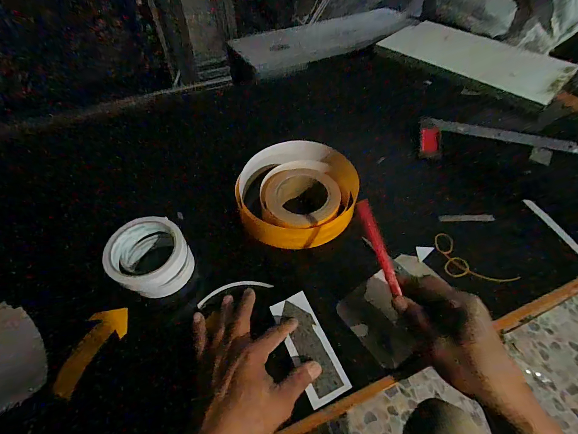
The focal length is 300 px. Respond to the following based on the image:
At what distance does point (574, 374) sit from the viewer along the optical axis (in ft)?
3.489

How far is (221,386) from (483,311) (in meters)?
0.264

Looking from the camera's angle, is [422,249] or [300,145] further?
[300,145]

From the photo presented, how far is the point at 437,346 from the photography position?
0.297 metres

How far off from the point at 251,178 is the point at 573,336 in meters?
1.393

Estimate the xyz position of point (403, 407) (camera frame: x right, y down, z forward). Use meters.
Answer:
(0.372, 0.618, 0.979)

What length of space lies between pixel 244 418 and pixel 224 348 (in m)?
0.073

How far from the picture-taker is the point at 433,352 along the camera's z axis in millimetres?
299

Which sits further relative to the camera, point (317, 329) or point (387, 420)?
point (387, 420)

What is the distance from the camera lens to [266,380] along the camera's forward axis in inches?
12.16

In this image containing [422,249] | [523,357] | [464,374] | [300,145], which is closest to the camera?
[464,374]

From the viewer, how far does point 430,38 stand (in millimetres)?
901

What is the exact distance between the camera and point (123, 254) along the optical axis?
0.415 m

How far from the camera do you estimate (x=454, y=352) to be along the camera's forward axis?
0.938 ft

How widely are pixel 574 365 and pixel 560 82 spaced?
3.270ft

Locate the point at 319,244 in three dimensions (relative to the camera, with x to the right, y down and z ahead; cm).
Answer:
(4.5, 4.1, 45.1)

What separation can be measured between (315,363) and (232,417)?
112 mm

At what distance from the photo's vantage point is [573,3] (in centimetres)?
77.5

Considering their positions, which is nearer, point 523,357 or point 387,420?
point 387,420

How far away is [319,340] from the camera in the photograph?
1.234 ft

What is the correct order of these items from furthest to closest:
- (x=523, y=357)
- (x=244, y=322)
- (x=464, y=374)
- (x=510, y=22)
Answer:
1. (x=523, y=357)
2. (x=510, y=22)
3. (x=244, y=322)
4. (x=464, y=374)

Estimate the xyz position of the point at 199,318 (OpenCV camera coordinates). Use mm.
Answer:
(-112, 127, 377)

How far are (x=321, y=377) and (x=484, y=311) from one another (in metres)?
0.187
